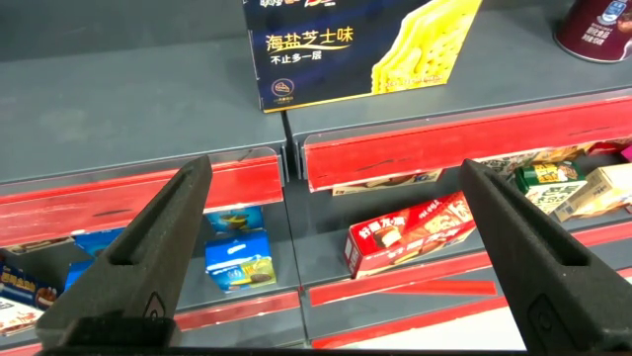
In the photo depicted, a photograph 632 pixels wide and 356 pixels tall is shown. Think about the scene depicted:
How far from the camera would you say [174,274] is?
8.8 cm

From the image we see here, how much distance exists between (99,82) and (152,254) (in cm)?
27.1

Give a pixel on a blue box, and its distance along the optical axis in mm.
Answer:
(356, 49), 230 mm

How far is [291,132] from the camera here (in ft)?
0.815

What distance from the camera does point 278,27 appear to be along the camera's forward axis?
20.4 centimetres

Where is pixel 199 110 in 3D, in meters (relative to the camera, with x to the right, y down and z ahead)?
(-0.094, -0.055, 0.262)

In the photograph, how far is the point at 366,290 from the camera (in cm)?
60.4

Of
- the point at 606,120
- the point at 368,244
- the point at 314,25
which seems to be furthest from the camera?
the point at 368,244

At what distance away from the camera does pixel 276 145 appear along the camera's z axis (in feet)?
0.807

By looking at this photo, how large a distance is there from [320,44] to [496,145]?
6.92 inches

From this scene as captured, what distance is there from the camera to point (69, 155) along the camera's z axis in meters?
0.236

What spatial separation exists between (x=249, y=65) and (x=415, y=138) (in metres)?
0.161

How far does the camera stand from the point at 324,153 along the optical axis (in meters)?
0.253

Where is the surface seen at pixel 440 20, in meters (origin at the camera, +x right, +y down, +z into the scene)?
(0.089, -0.111, 0.225)

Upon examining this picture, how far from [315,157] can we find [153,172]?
0.396 feet

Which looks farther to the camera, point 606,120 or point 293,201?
point 293,201

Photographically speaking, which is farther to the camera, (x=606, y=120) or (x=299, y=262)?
(x=299, y=262)

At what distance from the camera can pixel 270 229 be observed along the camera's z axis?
64.1 cm
